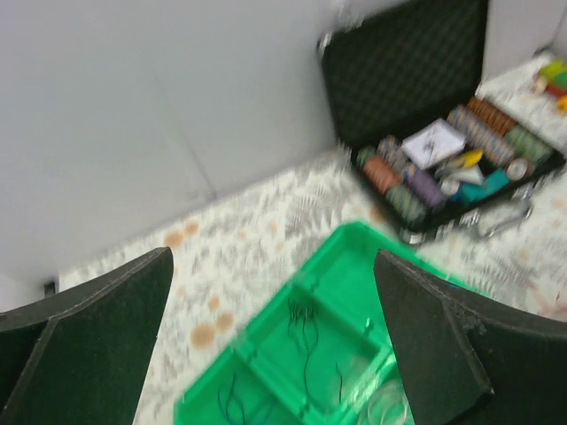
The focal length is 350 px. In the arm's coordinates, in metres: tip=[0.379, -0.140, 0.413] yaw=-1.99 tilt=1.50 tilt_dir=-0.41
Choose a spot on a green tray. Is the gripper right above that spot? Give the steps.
Green tray: pixel (312, 360)
Where the gripper would land: (330, 398)
Offset right in the image ~ -0.022 m
Offset up in the image ~ 0.048 m
Image right, in the arm's axes = (cos(yaw), sin(yaw)) = (cos(-1.99), sin(-1.99)) = (-0.407, -0.913)
Image up, in the arm's axes = (-sin(yaw), cos(yaw)) = (0.913, -0.407)
Move = offset right * image right + offset up * image up = -0.022 * (-0.407, -0.913) + 0.048 * (0.913, -0.407) = (0.053, 0.001) m
Goal = tip + move = (0.379, -0.140) + (0.053, 0.001) = (0.432, -0.139) m
Length of the move = sqrt(0.053**2 + 0.001**2) = 0.053 m
Lined up (within 0.02 m)? 0.053 >= 0.02, so no
